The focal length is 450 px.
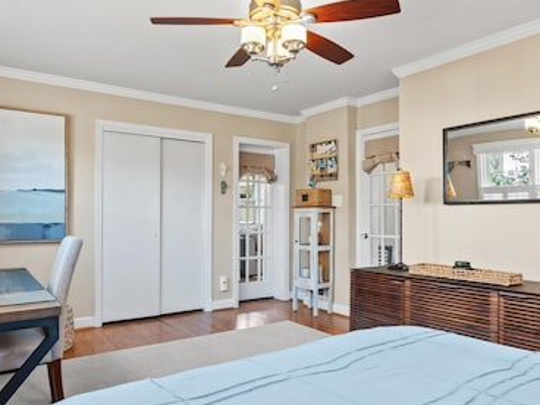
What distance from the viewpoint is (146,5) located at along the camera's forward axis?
116 inches

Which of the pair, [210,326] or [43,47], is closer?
[43,47]

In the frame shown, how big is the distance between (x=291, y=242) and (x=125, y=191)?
7.43 feet

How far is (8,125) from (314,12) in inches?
130

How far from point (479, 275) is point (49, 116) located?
13.3 ft

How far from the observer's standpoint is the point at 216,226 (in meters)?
5.48

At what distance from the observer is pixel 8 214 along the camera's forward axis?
4.20 metres

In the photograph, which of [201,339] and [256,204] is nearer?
[201,339]

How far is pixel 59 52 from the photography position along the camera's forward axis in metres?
3.79

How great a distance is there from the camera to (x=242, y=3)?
9.52ft

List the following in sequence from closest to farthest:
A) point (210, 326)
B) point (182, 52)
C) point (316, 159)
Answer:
point (182, 52)
point (210, 326)
point (316, 159)

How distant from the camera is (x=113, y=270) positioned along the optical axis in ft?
15.8

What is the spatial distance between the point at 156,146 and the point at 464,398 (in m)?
4.45

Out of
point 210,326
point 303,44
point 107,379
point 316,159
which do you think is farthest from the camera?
point 316,159

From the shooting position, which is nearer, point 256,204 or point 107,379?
point 107,379

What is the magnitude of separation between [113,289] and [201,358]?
1682 millimetres

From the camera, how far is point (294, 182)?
6038mm

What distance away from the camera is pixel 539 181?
10.3ft

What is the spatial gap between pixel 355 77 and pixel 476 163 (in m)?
1.47

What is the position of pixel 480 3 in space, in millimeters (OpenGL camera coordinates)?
(1346, 1267, -2879)

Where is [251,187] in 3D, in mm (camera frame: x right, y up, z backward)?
(-238, 200, -5987)

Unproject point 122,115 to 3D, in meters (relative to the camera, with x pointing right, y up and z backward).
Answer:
(-1.57, 0.93, -4.86)

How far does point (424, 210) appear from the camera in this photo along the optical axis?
3.94 meters
